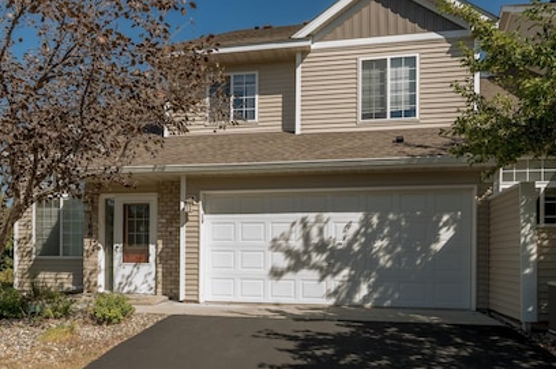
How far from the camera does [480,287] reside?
9.61 m

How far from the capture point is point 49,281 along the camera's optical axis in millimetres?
12047

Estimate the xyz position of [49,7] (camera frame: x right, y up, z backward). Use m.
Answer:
(-3.10, 2.39, -6.46)

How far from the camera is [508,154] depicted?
7641 mm

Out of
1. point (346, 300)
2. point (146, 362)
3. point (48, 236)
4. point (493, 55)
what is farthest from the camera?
point (48, 236)

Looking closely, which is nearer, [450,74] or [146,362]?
[146,362]

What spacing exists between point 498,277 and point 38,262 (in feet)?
35.7

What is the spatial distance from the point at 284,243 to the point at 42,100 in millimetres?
5550

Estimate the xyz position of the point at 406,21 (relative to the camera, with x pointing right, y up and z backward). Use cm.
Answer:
(295, 376, -1183)

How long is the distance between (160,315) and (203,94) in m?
4.93

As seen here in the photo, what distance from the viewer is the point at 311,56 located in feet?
39.5

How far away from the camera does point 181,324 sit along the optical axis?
8.08 meters

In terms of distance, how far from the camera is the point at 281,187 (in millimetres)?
10296

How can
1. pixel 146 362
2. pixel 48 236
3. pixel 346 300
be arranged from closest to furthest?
pixel 146 362, pixel 346 300, pixel 48 236

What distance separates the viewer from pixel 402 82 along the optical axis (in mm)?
11666

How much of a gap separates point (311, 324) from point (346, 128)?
518cm

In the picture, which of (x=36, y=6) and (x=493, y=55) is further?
(x=493, y=55)

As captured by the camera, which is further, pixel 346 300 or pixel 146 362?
pixel 346 300

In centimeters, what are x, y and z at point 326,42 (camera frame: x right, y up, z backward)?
(112, 338, -1203)

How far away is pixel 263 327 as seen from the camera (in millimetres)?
8003

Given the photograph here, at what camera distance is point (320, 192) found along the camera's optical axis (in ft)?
33.4

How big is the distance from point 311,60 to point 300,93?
823mm

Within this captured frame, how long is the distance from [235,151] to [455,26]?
5776mm
